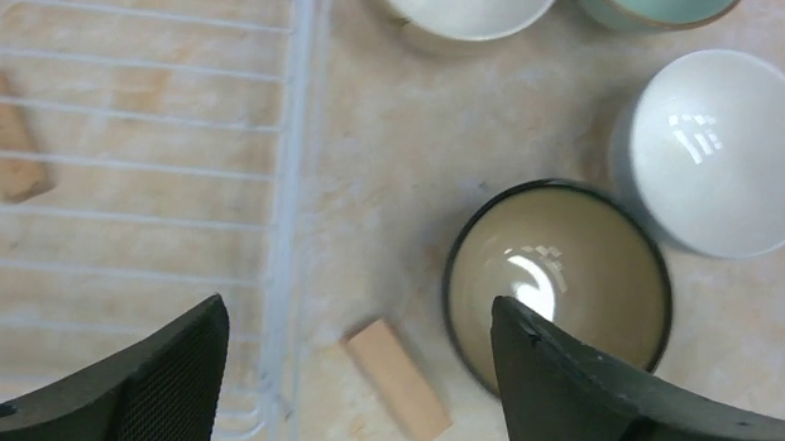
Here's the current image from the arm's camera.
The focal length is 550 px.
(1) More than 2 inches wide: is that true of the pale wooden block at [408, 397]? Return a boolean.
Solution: false
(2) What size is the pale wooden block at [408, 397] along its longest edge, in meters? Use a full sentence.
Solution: The actual length of the pale wooden block at [408, 397] is close to 0.075 meters.
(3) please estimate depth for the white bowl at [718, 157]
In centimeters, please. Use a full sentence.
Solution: From where the picture was taken, the white bowl at [718, 157] is about 35.3 centimeters away.
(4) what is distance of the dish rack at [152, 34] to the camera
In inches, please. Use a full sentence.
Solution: Measured from the camera, the dish rack at [152, 34] is 13.4 inches away.
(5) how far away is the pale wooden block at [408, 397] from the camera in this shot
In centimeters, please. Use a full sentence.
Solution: In this image, the depth of the pale wooden block at [408, 397] is roughly 31.7 centimeters.
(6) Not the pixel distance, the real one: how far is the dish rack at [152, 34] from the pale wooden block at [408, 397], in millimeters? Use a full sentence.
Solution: Taking depth into account, the dish rack at [152, 34] and the pale wooden block at [408, 397] are 272 millimeters apart.
